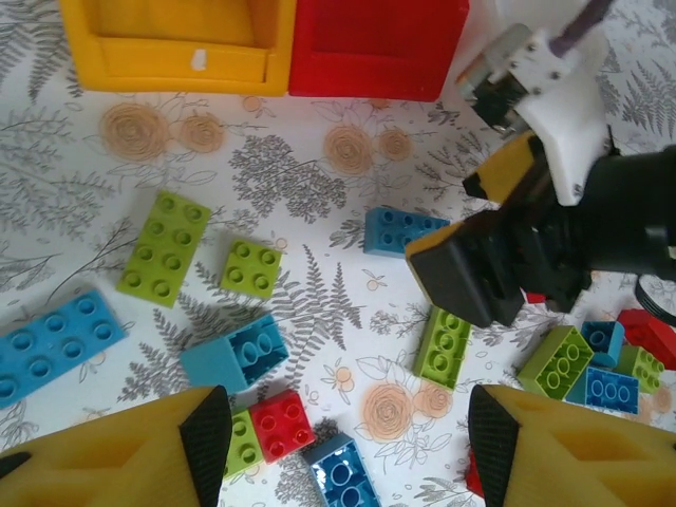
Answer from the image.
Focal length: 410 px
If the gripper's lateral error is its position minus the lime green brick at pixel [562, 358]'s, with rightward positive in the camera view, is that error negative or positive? negative
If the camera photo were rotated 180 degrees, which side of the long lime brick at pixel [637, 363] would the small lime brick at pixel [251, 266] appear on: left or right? right
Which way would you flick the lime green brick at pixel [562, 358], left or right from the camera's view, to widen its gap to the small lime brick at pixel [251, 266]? right
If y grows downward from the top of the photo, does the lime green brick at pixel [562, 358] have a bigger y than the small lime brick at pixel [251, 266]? yes
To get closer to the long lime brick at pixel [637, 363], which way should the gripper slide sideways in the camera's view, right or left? right
